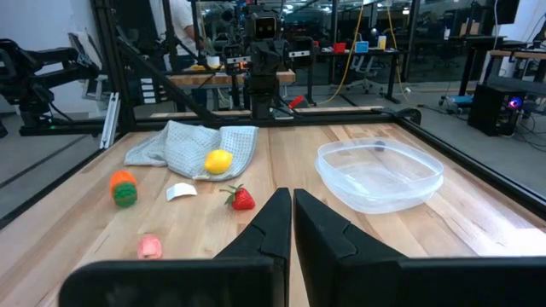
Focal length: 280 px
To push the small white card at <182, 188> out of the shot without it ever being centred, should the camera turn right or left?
right

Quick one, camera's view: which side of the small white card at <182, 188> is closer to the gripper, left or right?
right

